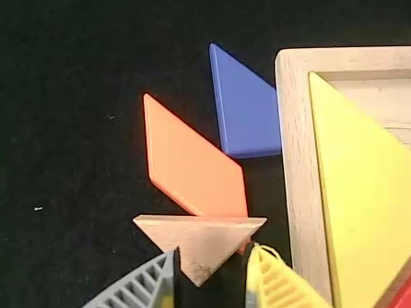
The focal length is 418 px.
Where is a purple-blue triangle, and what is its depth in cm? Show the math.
Pixel: (246, 107)
Edges: (216, 102), (275, 94)
Apparent size = sqrt((275 - 216)**2 + (102 - 94)**2) = 60 px
Actual size ~ 2.4 cm
Depth = focal length * actual size / apparent size = 418 * 2.4 / 60 = 16.7 cm
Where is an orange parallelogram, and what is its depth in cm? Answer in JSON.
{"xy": [193, 162], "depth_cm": 15.8}
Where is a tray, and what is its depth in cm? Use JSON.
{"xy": [294, 167], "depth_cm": 15.6}
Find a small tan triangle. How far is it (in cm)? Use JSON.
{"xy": [200, 241], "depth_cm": 14.7}
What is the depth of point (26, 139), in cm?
16.8
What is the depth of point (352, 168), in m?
0.154
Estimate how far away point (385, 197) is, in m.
0.151
